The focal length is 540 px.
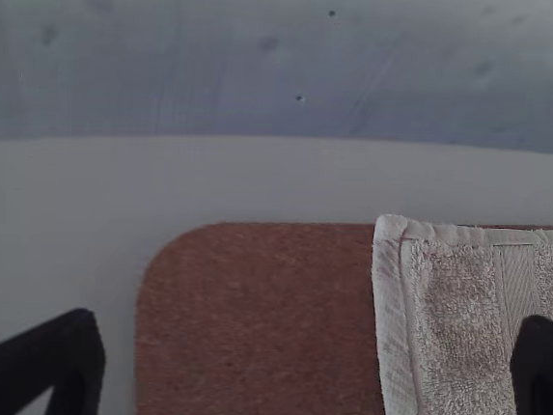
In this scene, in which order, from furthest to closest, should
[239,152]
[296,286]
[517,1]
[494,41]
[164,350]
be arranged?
[494,41] > [517,1] > [239,152] > [296,286] > [164,350]

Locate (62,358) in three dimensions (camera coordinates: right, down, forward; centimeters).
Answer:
(-3.7, 2.5, 8.1)

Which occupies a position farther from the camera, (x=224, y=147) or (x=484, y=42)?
(x=484, y=42)

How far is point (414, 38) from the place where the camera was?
0.562 metres

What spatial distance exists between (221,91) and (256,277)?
0.451 m

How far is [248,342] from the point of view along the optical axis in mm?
199

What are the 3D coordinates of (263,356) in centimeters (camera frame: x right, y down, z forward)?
(-0.5, 5.7, 19.7)

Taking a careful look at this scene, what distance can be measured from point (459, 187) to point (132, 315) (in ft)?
0.555

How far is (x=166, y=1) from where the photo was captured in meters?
0.491

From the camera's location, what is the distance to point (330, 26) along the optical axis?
1.784 ft

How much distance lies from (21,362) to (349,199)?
0.192 metres

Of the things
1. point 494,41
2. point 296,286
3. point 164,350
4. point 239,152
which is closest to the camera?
point 164,350

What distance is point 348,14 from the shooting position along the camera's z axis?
20.82 inches

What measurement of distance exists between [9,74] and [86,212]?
44.1 cm

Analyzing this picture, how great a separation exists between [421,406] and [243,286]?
87 mm

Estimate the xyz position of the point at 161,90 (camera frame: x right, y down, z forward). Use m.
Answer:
(-0.140, -0.141, 0.614)

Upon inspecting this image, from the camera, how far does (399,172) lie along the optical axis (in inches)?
10.08

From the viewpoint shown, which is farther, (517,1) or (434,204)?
(517,1)

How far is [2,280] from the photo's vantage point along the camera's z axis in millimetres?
194

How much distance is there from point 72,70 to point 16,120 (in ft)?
0.439

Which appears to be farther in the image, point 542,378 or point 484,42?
point 484,42

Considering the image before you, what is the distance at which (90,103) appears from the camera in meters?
0.618

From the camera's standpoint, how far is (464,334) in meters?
0.214
